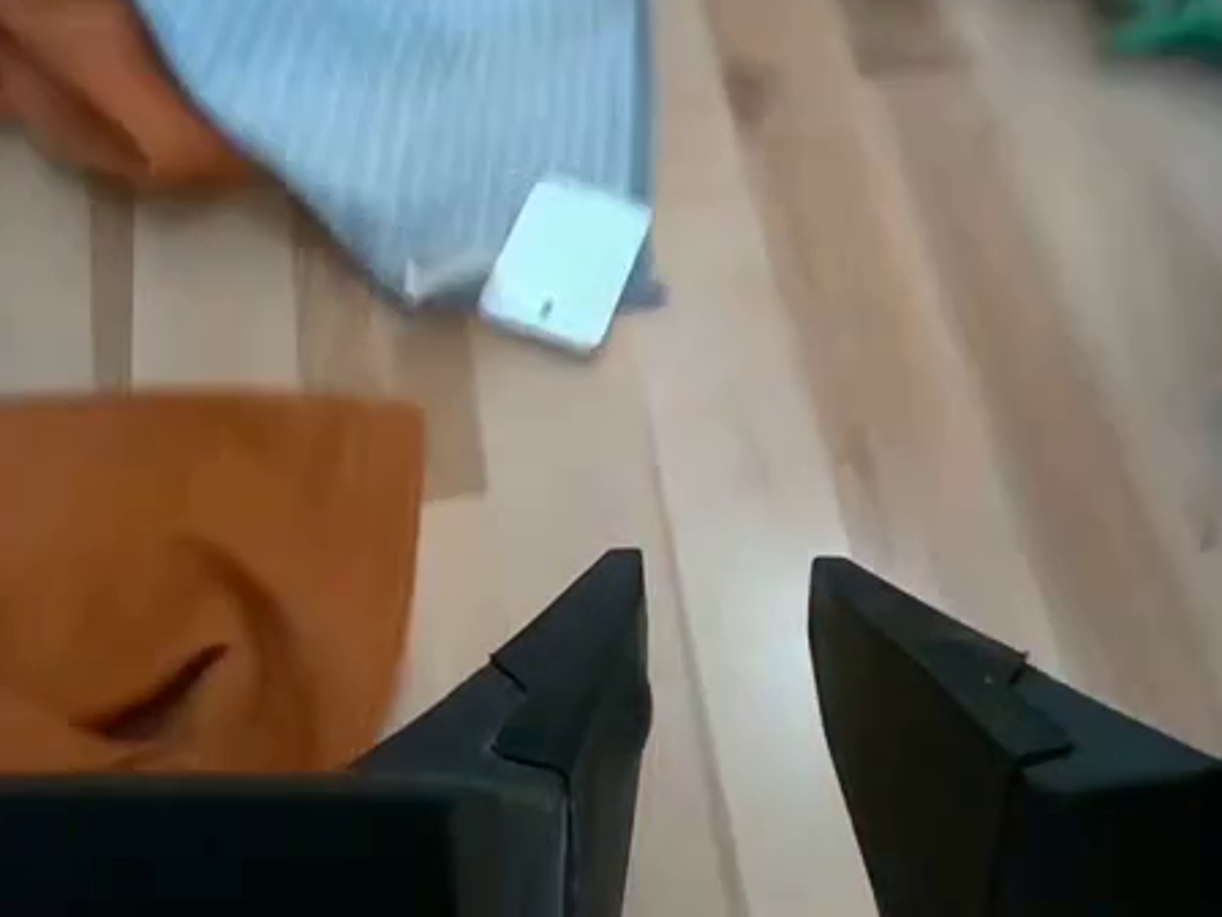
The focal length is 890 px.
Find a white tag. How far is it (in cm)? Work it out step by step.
Pixel: (564, 265)
Edges: (508, 239), (623, 287)
Size in pixels = √((623 − 508)² + (287 − 239)²) = 125 px
Real size ≈ 3.5 cm
Depth = focal length × real size ÷ size in pixels = 890 × 3.5 ÷ 125 = 24.9 cm
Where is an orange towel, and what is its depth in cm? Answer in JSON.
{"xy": [93, 586], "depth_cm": 19.9}
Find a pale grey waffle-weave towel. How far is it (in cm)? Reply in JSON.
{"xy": [420, 69], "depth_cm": 25.2}
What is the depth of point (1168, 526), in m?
0.229
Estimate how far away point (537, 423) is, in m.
0.233
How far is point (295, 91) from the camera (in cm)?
23.3
